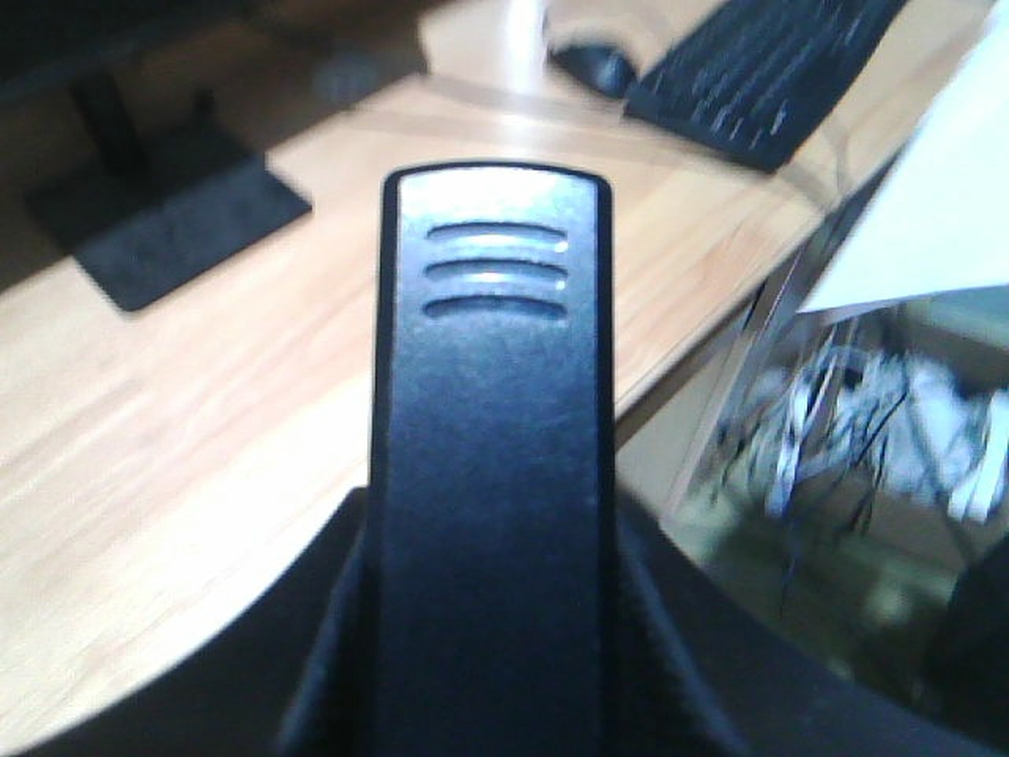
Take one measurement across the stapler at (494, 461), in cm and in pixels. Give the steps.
Real size: about 3.0 cm
Edges: (370, 456), (613, 466)
Size in pixels = sqrt((613 - 370)^2 + (466 - 456)^2) = 243 px
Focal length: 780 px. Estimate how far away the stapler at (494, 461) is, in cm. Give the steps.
Distance = focal length * real size / size in pixels = 780 * 3.0 / 243 = 9.6 cm
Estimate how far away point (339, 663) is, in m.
0.073
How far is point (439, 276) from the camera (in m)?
0.104
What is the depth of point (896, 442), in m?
1.160
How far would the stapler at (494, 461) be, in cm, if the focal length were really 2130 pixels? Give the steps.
Distance = focal length * real size / size in pixels = 2130 * 3.0 / 243 = 26.3 cm
